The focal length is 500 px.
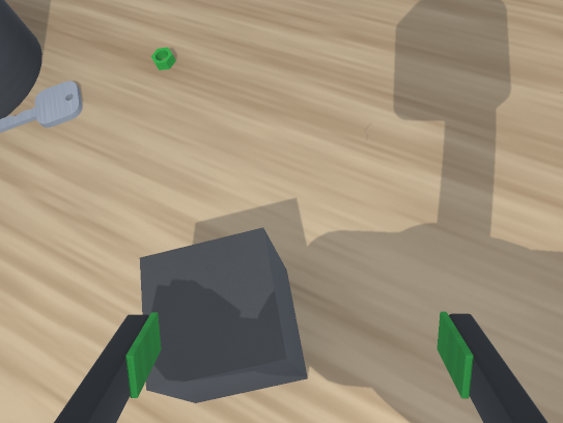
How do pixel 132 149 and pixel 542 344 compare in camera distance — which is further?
pixel 132 149

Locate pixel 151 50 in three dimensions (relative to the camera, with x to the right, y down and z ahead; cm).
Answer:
(-6.5, -8.1, 25.5)

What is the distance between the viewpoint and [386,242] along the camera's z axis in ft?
0.614

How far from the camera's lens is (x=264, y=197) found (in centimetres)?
20.5

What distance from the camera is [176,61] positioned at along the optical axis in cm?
24.8

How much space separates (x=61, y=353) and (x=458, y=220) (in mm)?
159

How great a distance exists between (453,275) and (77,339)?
0.143 metres

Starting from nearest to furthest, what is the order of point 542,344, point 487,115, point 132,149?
point 542,344 → point 487,115 → point 132,149

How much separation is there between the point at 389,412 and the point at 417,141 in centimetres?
10.4

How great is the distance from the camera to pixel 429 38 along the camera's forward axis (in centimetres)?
22.5

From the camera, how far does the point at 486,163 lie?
19.3cm

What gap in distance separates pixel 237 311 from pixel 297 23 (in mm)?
157

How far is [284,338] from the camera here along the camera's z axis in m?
0.141

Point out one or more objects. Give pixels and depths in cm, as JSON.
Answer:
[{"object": "nut", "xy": [162, 55], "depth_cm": 24.9}, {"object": "key", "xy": [46, 109], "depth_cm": 24.6}, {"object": "cube", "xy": [222, 318], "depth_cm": 14.4}]

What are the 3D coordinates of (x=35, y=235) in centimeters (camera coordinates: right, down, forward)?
(-10.7, 1.1, 21.9)

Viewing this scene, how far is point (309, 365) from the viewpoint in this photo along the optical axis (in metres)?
0.173

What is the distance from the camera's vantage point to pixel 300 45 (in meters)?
0.237
